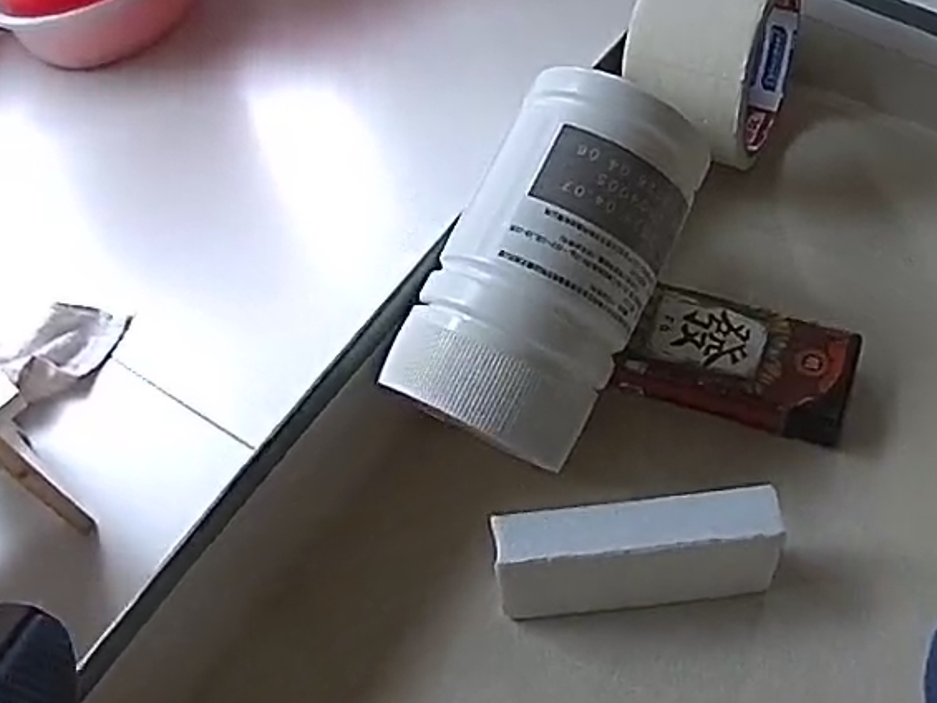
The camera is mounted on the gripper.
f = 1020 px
Query: Hey, quick one: which is bigger in the real world, the white rectangular block @ (675, 549) or the white bottle @ (556, 249)? Answer in JSON.
Result: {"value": "white bottle"}
Query: From the white bottle @ (556, 249), is the white rectangular block @ (675, 549) down or up in the frame? Answer in JSON.
Result: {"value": "down"}
